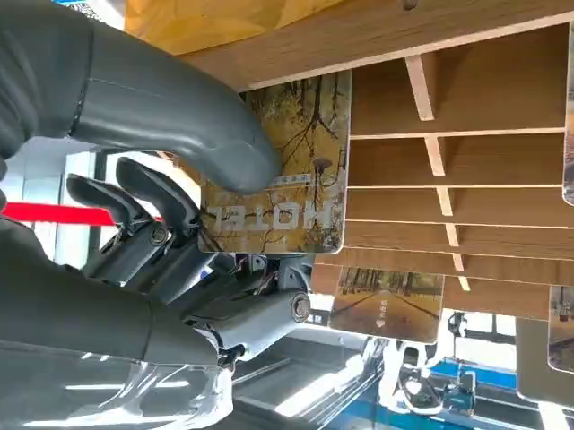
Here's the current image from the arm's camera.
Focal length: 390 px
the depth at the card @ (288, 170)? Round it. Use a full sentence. In camera coordinates, the card @ (288, 170) has a depth of 11 cm.
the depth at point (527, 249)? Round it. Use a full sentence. In camera coordinates, point (527, 249) has a depth of 14 cm.
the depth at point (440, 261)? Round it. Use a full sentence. In camera coordinates, point (440, 261) has a depth of 18 cm.
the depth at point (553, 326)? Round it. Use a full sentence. In camera coordinates, point (553, 326) has a depth of 18 cm.
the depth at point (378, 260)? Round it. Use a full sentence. In camera coordinates, point (378, 260) has a depth of 19 cm.
